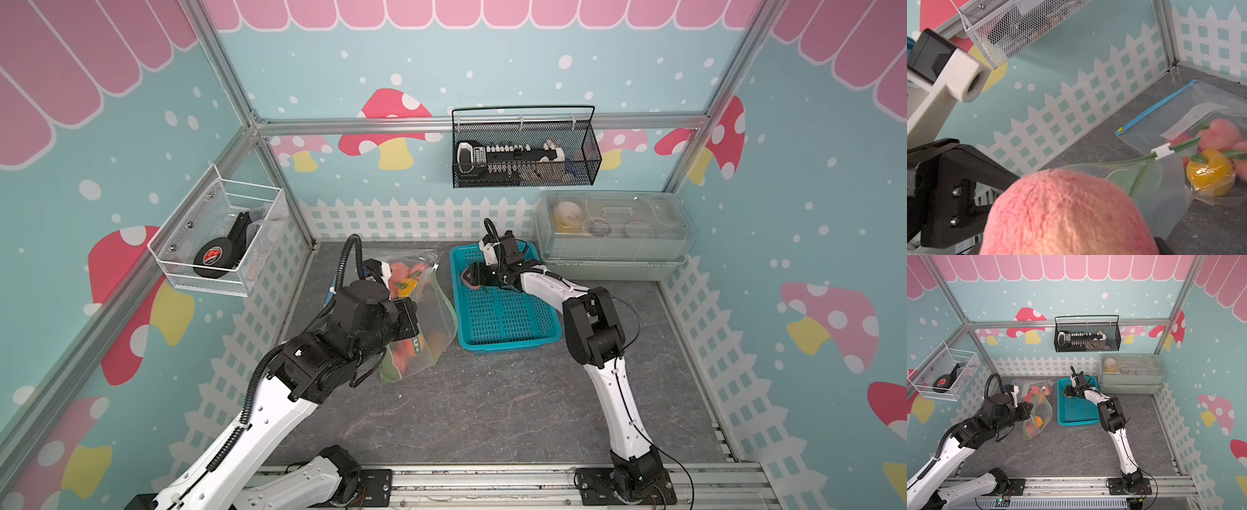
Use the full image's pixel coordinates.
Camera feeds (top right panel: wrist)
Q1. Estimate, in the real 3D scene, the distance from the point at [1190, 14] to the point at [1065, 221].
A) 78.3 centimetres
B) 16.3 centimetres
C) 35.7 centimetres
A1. A)

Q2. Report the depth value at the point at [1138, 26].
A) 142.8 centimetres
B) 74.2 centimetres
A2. B)

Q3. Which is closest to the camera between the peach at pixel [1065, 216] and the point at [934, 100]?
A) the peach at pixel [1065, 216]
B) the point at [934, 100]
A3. A)

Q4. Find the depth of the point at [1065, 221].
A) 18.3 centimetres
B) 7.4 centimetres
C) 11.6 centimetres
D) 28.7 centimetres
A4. B)

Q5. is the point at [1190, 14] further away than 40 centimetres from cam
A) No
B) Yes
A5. B)

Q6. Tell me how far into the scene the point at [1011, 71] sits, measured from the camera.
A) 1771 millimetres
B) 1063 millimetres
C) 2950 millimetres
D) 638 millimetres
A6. D)

